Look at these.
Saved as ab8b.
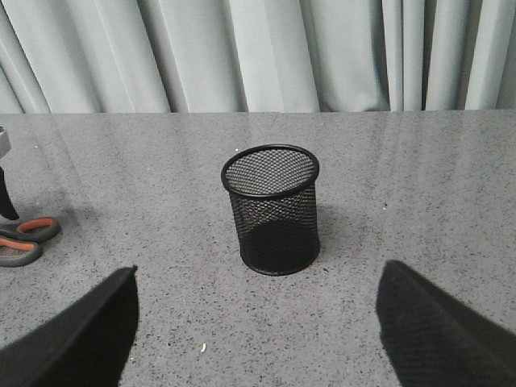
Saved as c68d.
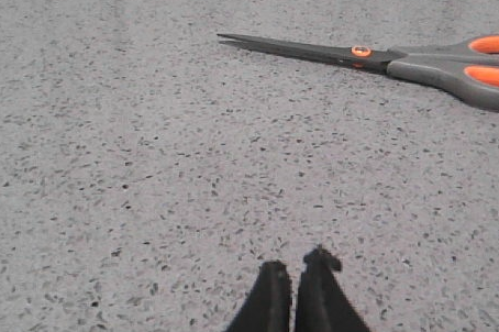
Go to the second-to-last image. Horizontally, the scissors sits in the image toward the left.
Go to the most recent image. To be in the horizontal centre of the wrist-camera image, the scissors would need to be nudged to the left.
